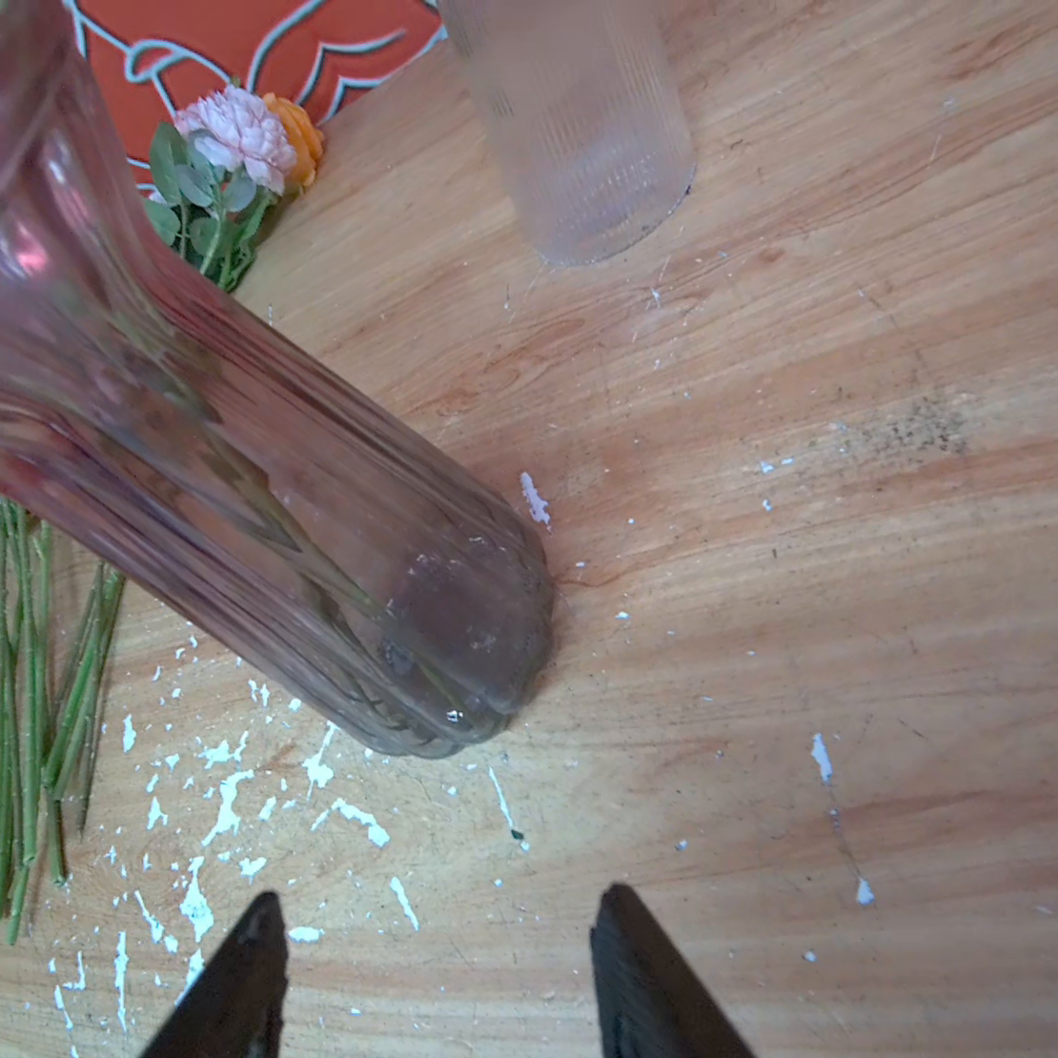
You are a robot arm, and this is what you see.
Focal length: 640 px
Which side should I shove the orange bloom located at (310,145) from, left or right, so it slides out of the frame across the closer side edge?
Answer: right
Suppose the image is cut down the middle and the two halves trade places. Would the pink bloom located at (233,129) then sit in the left-hand half?
Answer: no
